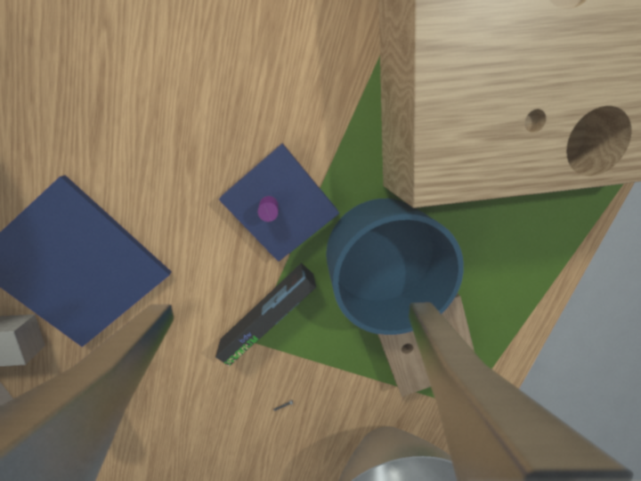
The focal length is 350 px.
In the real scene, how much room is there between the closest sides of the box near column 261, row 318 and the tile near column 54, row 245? 7.0 cm
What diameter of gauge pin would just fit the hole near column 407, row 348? 1.1 cm
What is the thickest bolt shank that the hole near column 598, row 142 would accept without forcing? 4.1 cm
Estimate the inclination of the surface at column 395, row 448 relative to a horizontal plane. 64 deg
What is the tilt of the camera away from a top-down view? 21 deg
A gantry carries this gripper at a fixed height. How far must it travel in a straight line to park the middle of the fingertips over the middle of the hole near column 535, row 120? 15.6 cm
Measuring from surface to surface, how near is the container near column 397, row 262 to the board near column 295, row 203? 0.8 cm
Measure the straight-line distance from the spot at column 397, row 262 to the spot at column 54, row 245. 26.8 cm
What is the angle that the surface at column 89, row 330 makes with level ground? 0 deg
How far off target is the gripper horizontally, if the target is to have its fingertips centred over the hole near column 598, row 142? 19.4 cm
